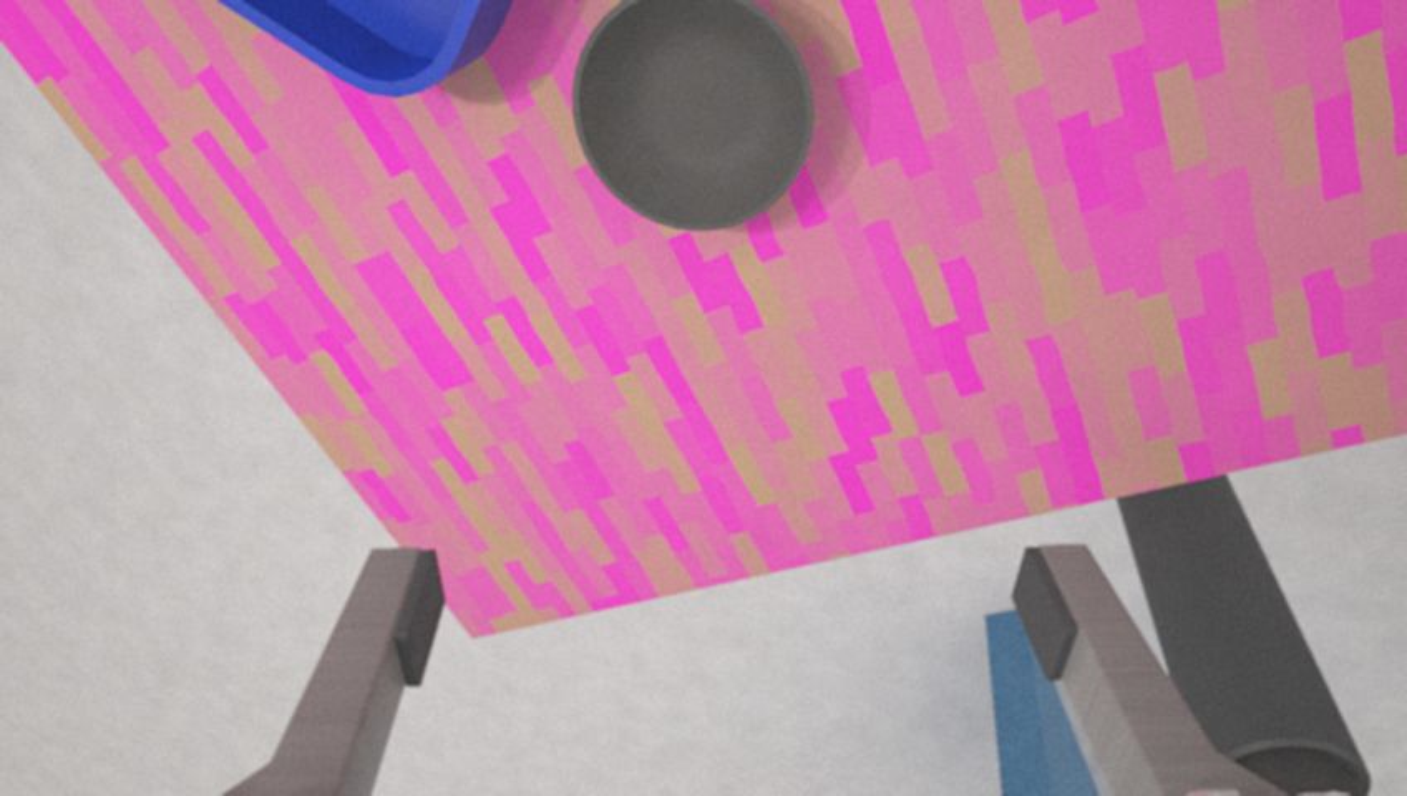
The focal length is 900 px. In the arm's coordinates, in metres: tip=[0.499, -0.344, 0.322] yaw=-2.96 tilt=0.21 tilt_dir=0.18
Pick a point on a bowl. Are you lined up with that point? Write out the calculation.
Bowl: at (692, 110)
Spot straight below the gripper: (838, 110)
Offset right in the picture: about -0.065 m
Offset up in the picture: about -0.003 m
Picture right, in the arm's axes = (cos(yaw), sin(yaw)) = (cos(-2.96), sin(-2.96)) = (-0.984, -0.181)
Picture up, in the arm's axes = (-sin(yaw), cos(yaw)) = (0.181, -0.984)
Move = offset right * picture right + offset up * picture up = -0.065 * (-0.984, -0.181) + (-0.003) * (0.181, -0.984) = (0.063, 0.015) m
New position = tip + move = (0.499, -0.344) + (0.063, 0.015) = (0.562, -0.329) m
Length of the move = sqrt(0.063^2 + 0.015^2) = 0.065 m
Lined up (within 0.02 m)? 0.065 >= 0.02, so no
